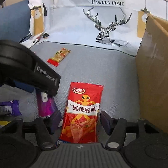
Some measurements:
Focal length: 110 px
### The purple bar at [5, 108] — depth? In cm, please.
About 15.8 cm

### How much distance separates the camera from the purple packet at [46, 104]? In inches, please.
About 7.1 in

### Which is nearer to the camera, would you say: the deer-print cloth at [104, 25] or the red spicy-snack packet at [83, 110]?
The red spicy-snack packet

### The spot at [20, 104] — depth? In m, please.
About 0.189 m

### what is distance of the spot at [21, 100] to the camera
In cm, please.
About 19.6 cm

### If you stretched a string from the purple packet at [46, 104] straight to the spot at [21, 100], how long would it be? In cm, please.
About 6.3 cm

